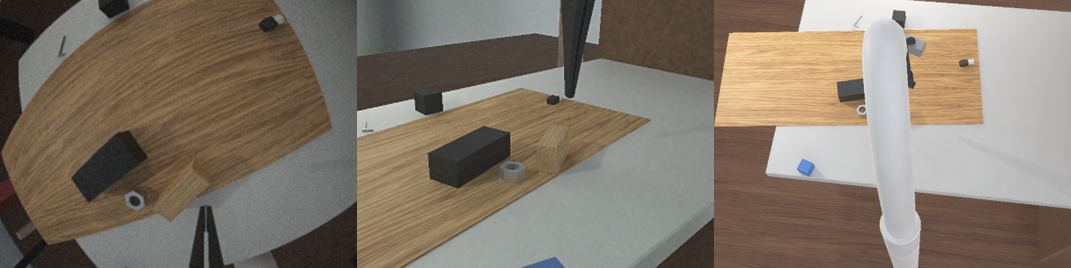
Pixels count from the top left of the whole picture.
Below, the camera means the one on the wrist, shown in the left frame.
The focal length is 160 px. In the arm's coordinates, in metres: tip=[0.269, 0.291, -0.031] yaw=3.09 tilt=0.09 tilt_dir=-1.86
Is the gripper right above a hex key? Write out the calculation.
Hex key: at (61, 47)
Going straight down, the gripper lands at: (204, 187)
Gap right in the picture ≈ -0.220 m
Gap up in the picture ≈ 0.200 m
Picture right, in the arm's axes = (cos(yaw), sin(yaw)) = (cos(3.09), sin(3.09)) = (-0.999, 0.052)
Picture up, in the arm's axes = (-sin(yaw), cos(yaw)) = (-0.052, -0.999)
Move = gap right × picture right + gap up × picture up = -0.220 × (-0.999, 0.052) + 0.200 × (-0.052, -0.999) = (0.209, -0.211) m
New position = tip + move = (0.269, 0.291) + (0.209, -0.211) = (0.478, 0.080) m
Distance to move = √(0.209² + (-0.211)²) = 0.297 m
Lined up (within 0.02 m)? 0.297 ≥ 0.02, so no
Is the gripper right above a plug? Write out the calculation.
Plug: at (270, 23)
Going straight down, the gripper lands at: (204, 187)
Gap right in the picture ≈ 0.086 m
Gap up in the picture ≈ 0.191 m
Picture right, in the arm's axes = (cos(yaw), sin(yaw)) = (cos(3.09), sin(3.09)) = (-0.999, 0.052)
Picture up, in the arm's axes = (-sin(yaw), cos(yaw)) = (-0.052, -0.999)
Move = gap right × picture right + gap up × picture up = 0.086 × (-0.999, 0.052) + 0.191 × (-0.052, -0.999) = (-0.096, -0.186) m
New position = tip + move = (0.269, 0.291) + (-0.096, -0.186) = (0.173, 0.105) m
Distance to move = √((-0.096)² + (-0.186)²) = 0.209 m
Lined up (within 0.02 m)? 0.209 ≥ 0.02, so no
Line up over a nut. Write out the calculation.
Nut: at (134, 202)
Going straight down, the gripper lands at: (204, 187)
Gap right in the picture ≈ -0.093 m
Gap up in the picture ≈ -0.037 m
Picture right, in the arm's axes = (cos(yaw), sin(yaw)) = (cos(3.09), sin(3.09)) = (-0.999, 0.052)
Picture up, in the arm's axes = (-sin(yaw), cos(yaw)) = (-0.052, -0.999)
Move = gap right × picture right + gap up × picture up = -0.093 × (-0.999, 0.052) + (-0.037) × (-0.052, -0.999) = (0.095, 0.032) m
New position = tip + move = (0.269, 0.291) + (0.095, 0.032) = (0.364, 0.323) m
Distance to move = √(0.095² + 0.032²) = 0.100 m
Already lined up (within 0.02 m)? 0.100 ≥ 0.02, so no
